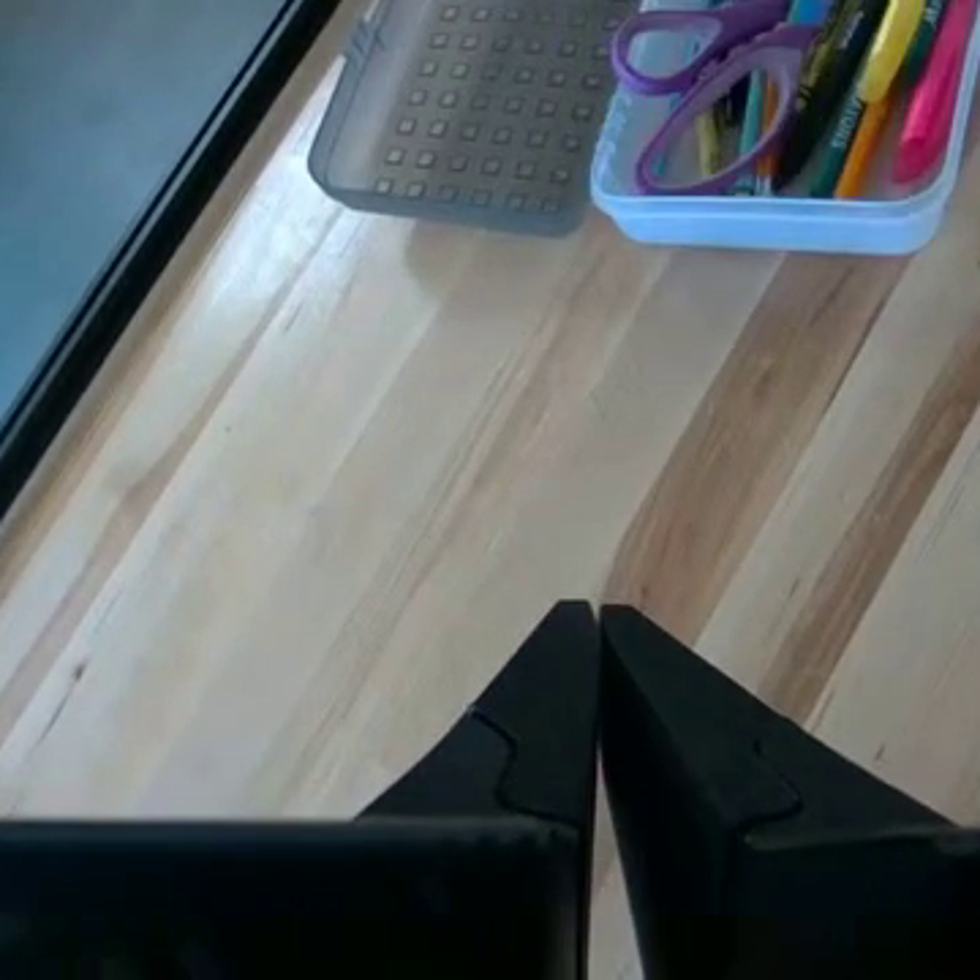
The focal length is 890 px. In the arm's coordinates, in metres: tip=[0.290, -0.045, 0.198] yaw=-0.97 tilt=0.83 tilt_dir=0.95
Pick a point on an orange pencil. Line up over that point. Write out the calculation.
Orange pencil: pixel (853, 178)
Where the gripper would land: (779, 793)
Offset right in the picture ≈ 0.054 m
Offset up in the picture ≈ 0.217 m
Picture right, in the arm's axes = (cos(yaw), sin(yaw)) = (cos(-0.97), sin(-0.97)) = (0.565, -0.825)
Picture up, in the arm's axes = (-sin(yaw), cos(yaw)) = (0.825, 0.565)
Move = offset right × picture right + offset up × picture up = 0.054 × (0.565, -0.825) + 0.217 × (0.825, 0.565) = (0.210, 0.078) m
Target = tip + move = (0.290, -0.045) + (0.210, 0.078) = (0.500, 0.033) m
Distance to move = √(0.210² + 0.078²) = 0.224 m
Lined up already (within 0.02 m)? 0.224 ≥ 0.02, so no
